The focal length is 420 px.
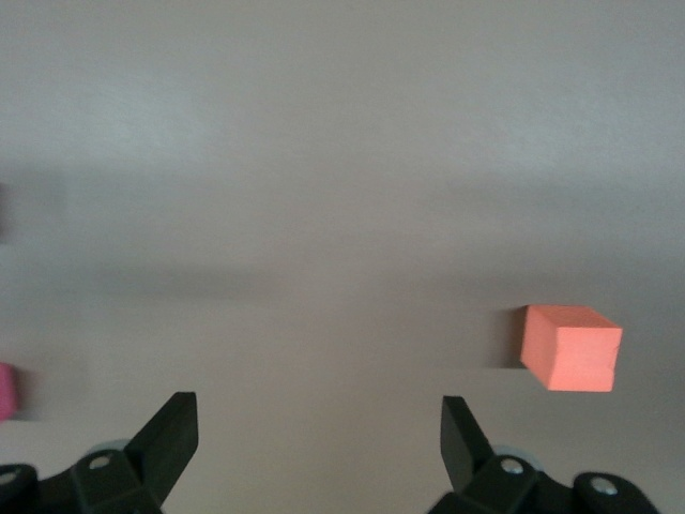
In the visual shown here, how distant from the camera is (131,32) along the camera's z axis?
1.178 ft

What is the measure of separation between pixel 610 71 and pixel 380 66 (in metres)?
0.203

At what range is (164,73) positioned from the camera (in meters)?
0.367

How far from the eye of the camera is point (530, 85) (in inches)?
14.43

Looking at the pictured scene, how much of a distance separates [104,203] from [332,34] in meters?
0.265

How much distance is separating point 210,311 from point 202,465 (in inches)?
7.37

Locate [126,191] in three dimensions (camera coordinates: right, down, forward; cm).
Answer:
(-20.9, -6.7, 39.3)

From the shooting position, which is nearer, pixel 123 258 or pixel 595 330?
pixel 595 330

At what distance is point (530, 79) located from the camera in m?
0.365

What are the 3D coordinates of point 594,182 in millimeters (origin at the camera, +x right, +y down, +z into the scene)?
(234, -74, 387)

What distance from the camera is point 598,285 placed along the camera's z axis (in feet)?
1.349

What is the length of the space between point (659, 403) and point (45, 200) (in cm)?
66.3

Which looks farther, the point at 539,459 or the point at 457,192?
the point at 539,459

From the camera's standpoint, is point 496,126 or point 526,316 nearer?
point 496,126

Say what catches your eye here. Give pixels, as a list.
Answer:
- pinkish-red cube (5, 391)

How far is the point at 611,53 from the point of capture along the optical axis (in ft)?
1.179

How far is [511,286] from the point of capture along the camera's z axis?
16.24 inches

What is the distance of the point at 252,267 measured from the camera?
410 millimetres
